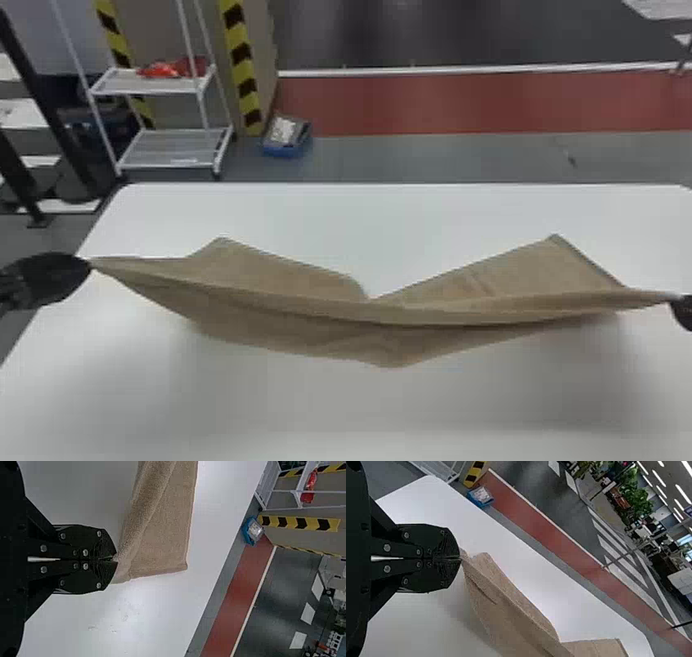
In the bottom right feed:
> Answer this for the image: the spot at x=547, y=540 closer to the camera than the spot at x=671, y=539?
yes
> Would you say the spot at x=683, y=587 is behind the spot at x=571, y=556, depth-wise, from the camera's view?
yes
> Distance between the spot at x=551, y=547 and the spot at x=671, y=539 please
approx. 6.05 m
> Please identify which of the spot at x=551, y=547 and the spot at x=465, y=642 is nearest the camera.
the spot at x=465, y=642
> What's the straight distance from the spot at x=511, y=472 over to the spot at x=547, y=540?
approx. 1.62 m
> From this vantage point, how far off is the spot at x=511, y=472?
approx. 3.34 m
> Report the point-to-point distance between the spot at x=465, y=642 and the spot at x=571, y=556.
approx. 2.75 m
